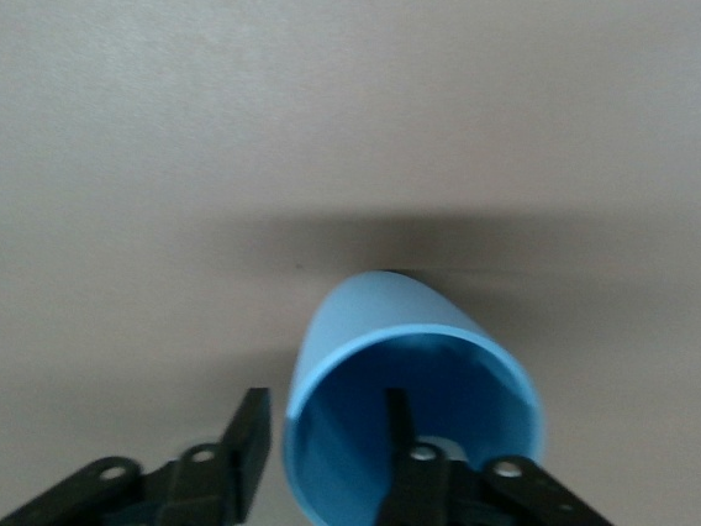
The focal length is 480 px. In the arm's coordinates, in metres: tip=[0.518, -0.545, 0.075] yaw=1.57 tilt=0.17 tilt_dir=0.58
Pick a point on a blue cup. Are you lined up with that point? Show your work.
Blue cup: at (383, 333)
Spot straight below the gripper: (320, 328)
Gap right in the picture: about 0.017 m
Gap up in the picture: about 0.039 m
Picture right, in the arm's axes = (cos(yaw), sin(yaw)) = (cos(1.57), sin(1.57)) = (0.001, 1.000)
Picture up, in the arm's axes = (-sin(yaw), cos(yaw)) = (-1.000, 0.001)
Move = gap right * picture right + gap up * picture up = 0.017 * (0.001, 1.000) + 0.039 * (-1.000, 0.001) = (-0.039, 0.017) m
Goal = tip + move = (0.518, -0.545) + (-0.039, 0.017) = (0.479, -0.528) m
Length of the move = sqrt((-0.039)^2 + 0.017^2) = 0.043 m
Lined up (within 0.02 m)? 0.043 >= 0.02, so no
